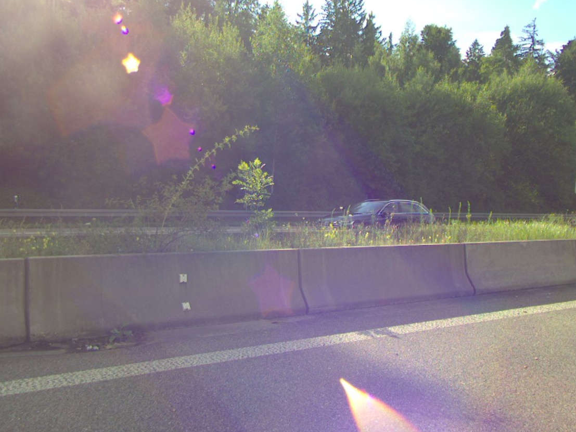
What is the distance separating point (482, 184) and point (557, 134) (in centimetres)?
985

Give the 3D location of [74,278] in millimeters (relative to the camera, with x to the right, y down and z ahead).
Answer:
(-2322, 652, 5389)

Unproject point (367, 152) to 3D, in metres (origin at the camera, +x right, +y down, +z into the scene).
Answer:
(5.38, -4.24, 36.15)

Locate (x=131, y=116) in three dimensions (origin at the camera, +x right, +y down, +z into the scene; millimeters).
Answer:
(-8174, -4971, 25857)

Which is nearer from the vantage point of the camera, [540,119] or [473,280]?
[473,280]

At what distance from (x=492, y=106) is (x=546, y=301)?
38.1 metres

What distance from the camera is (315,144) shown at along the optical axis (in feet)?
107

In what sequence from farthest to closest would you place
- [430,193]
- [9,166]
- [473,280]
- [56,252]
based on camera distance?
[430,193], [9,166], [473,280], [56,252]

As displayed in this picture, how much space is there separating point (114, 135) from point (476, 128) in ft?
97.5

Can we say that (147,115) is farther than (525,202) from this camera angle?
No

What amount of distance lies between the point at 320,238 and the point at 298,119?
82.8 ft

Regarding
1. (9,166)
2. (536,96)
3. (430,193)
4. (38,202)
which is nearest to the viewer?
(38,202)

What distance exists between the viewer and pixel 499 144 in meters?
44.3

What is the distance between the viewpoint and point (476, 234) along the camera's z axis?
10.0 metres

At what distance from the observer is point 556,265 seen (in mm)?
10673

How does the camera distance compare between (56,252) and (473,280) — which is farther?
(473,280)

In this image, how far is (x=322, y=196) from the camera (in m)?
35.2

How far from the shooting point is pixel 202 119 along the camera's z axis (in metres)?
27.9

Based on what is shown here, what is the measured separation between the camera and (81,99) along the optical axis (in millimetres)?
24073

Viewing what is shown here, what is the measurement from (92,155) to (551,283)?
2607 centimetres

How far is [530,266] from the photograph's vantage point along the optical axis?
1023cm

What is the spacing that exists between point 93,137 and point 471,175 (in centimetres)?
3023

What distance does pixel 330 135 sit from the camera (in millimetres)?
33919
